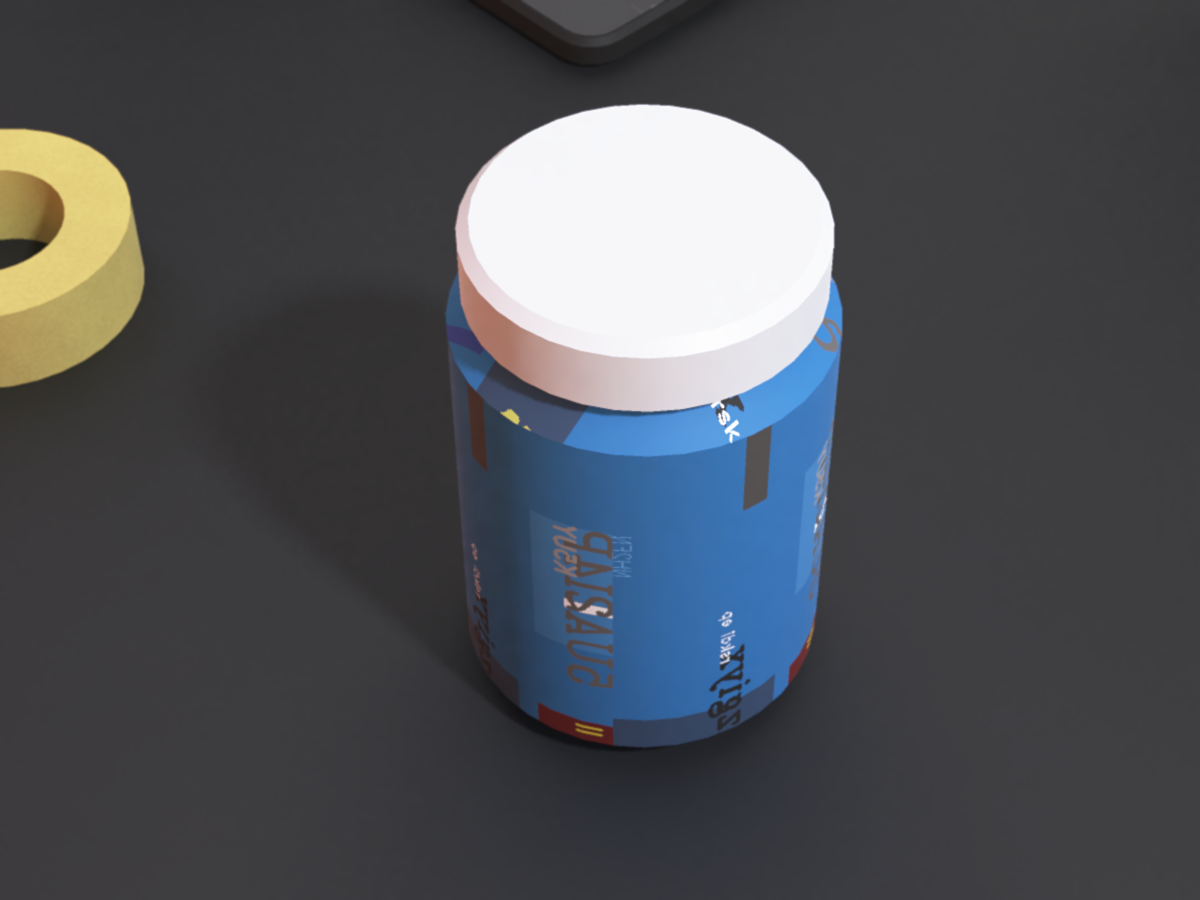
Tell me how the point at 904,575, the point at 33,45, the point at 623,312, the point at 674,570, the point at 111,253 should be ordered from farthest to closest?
1. the point at 33,45
2. the point at 111,253
3. the point at 904,575
4. the point at 674,570
5. the point at 623,312

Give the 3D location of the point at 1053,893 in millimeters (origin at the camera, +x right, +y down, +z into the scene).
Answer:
(75, 73, 390)

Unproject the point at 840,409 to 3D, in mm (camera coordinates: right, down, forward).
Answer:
(48, -8, 467)

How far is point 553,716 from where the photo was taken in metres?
0.40

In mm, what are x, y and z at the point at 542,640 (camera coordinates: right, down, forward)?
(-10, 32, 390)

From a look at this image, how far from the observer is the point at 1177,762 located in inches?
16.06

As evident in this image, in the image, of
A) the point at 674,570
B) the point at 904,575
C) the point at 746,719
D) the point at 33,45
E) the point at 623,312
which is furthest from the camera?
the point at 33,45

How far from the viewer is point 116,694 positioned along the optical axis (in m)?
0.42

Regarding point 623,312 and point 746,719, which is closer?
point 623,312

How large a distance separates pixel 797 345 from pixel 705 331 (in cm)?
1.9

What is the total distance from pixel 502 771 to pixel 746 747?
1.68 inches

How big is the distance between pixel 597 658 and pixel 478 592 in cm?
2.6

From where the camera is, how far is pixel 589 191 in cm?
36.1

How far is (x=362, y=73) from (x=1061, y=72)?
0.526ft

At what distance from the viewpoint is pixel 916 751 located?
16.14 inches

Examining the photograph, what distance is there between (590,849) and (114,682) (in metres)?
0.09

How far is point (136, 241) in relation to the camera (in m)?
0.49

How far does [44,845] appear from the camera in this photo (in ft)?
1.30

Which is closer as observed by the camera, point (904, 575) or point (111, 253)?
point (904, 575)

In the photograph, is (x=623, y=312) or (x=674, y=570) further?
(x=674, y=570)

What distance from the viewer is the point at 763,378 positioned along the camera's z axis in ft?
1.15

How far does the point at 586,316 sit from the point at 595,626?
62mm

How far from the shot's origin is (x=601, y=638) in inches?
15.09
